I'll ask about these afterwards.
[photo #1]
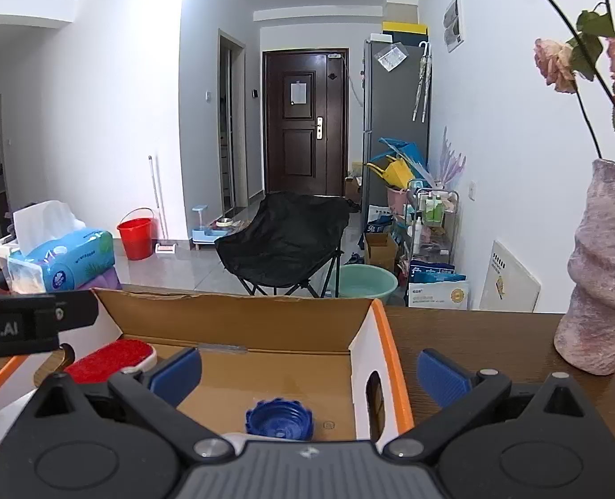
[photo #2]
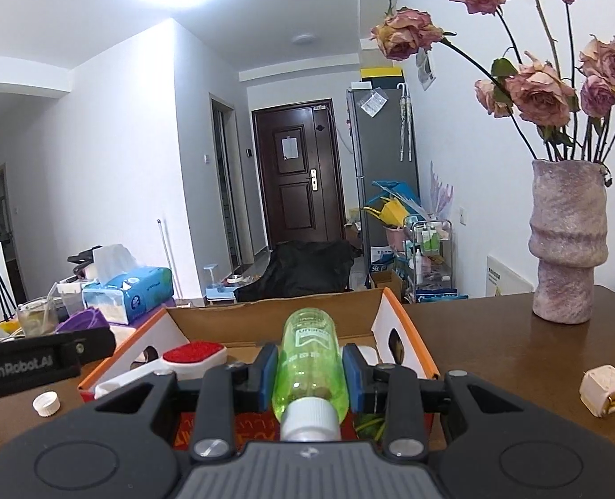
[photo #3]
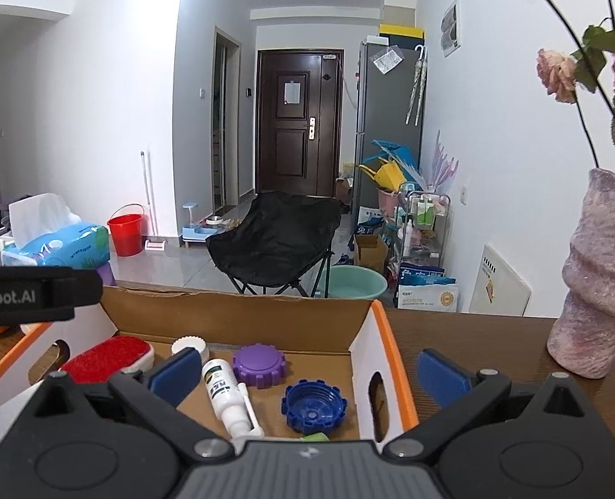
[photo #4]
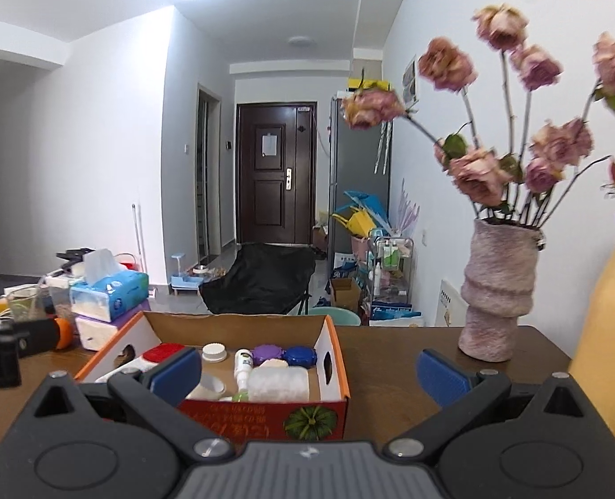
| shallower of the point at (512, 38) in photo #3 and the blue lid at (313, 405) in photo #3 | the blue lid at (313, 405) in photo #3 |
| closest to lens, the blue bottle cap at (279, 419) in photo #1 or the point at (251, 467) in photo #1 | the point at (251, 467) in photo #1 |
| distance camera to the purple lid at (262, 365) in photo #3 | 0.292 m |
